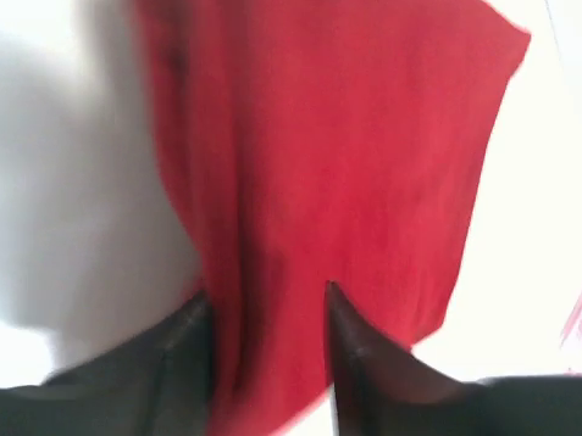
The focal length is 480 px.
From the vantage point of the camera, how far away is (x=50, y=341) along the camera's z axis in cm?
17.6

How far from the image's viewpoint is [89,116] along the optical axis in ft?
0.53

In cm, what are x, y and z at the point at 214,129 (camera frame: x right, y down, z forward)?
(-2.7, -3.1, 17.2)

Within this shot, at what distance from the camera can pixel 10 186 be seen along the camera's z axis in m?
0.15

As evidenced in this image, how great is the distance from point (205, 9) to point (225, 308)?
10.5cm

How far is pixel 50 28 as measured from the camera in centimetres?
14.7

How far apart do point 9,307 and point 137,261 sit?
4.8 cm

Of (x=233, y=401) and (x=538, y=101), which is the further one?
(x=538, y=101)

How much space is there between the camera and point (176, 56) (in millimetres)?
165

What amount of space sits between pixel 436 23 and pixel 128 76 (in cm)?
17.5

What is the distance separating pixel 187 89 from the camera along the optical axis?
0.17 m

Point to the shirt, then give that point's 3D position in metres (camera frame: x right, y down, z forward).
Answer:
(327, 146), at (0.016, -0.031, 0.208)

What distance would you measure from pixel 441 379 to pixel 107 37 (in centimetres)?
14.6

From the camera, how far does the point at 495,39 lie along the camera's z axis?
31.7 centimetres

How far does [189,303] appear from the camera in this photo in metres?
0.12

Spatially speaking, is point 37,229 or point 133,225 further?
point 133,225

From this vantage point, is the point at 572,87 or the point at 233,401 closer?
the point at 233,401

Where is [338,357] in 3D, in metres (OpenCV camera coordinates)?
(0.011, 0.031, 0.106)
